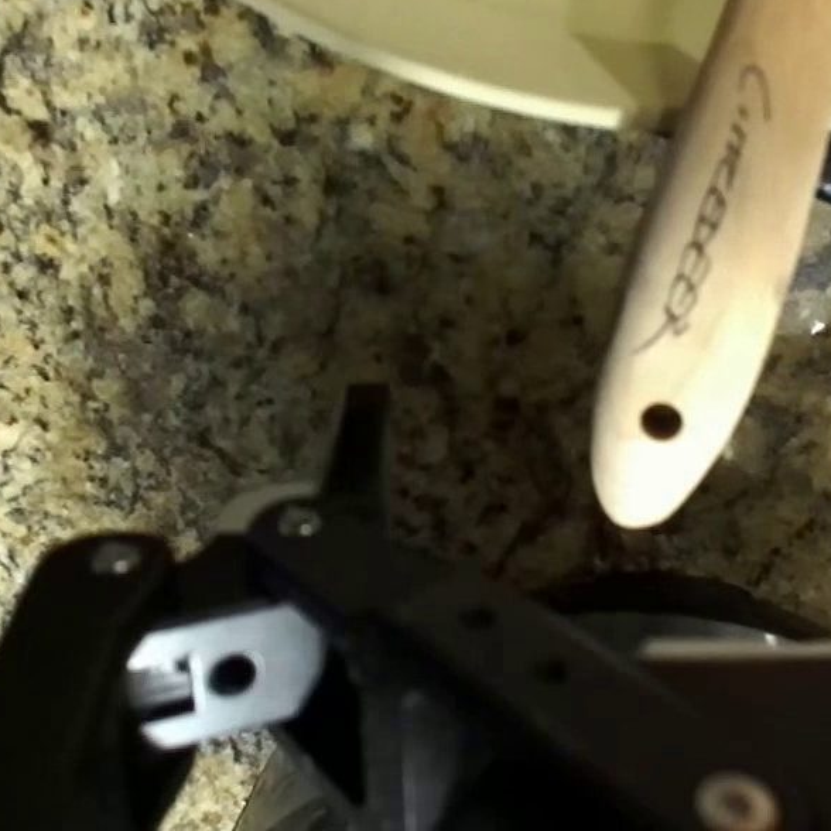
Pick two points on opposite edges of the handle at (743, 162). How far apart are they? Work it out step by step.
True size ≈ 2.0 cm
Edges: (676, 140), (815, 186)
Apparent size = sqrt((815 - 676)^2 + (186 - 140)^2) = 146 px
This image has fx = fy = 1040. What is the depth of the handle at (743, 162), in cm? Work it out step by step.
Distance from the camera = focal length * true size / apparent size = 1040 * 2.0 / 146 = 14.2 cm
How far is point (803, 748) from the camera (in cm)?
8.5
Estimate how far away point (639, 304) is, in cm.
14.6
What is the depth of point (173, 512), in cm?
35.0
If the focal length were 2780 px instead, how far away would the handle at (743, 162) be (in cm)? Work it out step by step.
Distance from the camera = focal length * true size / apparent size = 2780 * 2.0 / 146 = 38.1 cm
